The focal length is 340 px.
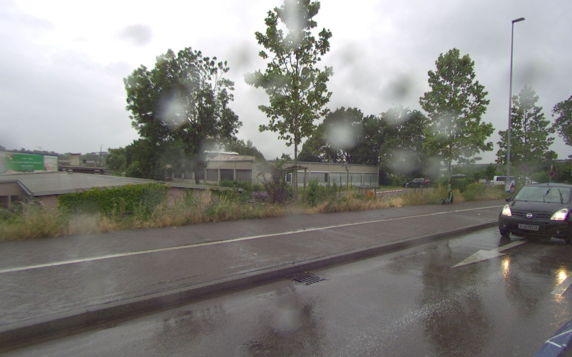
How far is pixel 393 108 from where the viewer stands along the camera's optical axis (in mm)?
65913

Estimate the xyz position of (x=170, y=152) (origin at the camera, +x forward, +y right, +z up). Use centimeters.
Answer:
(3166, -1088, 237)

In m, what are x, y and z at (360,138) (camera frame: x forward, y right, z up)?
(71.61, 15.86, 8.14)

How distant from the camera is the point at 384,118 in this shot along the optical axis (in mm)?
66664

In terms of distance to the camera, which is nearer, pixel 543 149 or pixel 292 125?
pixel 292 125

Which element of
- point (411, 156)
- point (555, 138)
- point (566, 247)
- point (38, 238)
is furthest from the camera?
point (411, 156)

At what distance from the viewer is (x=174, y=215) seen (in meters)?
8.70

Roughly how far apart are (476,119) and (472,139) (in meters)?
2.86

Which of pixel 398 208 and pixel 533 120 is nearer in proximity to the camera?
pixel 398 208

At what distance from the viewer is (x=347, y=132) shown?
72719 millimetres

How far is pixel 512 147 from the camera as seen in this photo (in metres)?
27.7

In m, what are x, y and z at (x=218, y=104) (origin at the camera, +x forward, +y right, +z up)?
(37.82, -7.62, 8.01)

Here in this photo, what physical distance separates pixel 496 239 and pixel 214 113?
31.9 meters

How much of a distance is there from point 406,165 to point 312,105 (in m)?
51.5

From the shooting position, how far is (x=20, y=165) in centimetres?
4508

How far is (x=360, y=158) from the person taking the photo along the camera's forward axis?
74.7 metres

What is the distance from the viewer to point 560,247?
296 inches

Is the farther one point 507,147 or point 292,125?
point 507,147

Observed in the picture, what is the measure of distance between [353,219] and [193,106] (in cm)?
2720

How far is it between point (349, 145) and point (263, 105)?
6053cm

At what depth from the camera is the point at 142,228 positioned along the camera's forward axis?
7.69m

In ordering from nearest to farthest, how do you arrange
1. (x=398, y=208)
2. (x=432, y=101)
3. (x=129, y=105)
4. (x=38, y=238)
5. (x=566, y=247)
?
(x=38, y=238), (x=566, y=247), (x=398, y=208), (x=432, y=101), (x=129, y=105)

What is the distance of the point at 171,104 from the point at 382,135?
47.0 metres
